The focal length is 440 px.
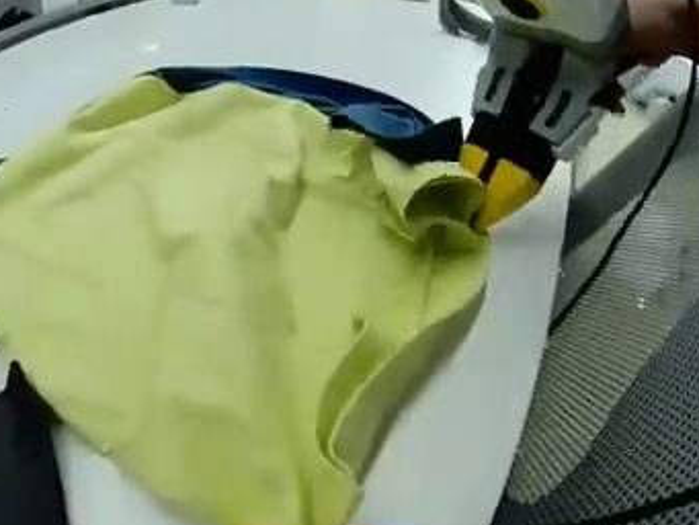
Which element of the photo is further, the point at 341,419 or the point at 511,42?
the point at 511,42

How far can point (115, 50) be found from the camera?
55.7 centimetres

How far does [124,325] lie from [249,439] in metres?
0.085

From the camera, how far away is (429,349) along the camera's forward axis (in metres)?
0.187

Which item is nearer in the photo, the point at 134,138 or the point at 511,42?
the point at 511,42

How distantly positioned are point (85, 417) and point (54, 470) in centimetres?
2.5

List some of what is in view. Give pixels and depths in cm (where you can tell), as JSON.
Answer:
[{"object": "black cable", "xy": [630, 228]}, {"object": "yellow garment", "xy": [214, 281], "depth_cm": 17.3}]

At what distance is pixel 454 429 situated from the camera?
0.531 ft

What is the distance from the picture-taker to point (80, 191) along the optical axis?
0.242 meters

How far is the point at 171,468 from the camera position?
0.394 ft

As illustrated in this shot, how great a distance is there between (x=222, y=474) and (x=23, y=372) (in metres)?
0.109

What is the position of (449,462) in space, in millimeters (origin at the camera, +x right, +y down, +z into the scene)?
(40, 75, 151)

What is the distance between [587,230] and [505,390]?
0.182 meters

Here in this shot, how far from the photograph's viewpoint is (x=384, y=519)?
0.132 metres

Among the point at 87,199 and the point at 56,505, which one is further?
the point at 87,199

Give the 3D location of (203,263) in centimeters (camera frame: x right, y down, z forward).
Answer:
(-6.3, -0.1, 18.3)

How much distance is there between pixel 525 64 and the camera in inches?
8.90

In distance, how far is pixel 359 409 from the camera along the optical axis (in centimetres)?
14.5
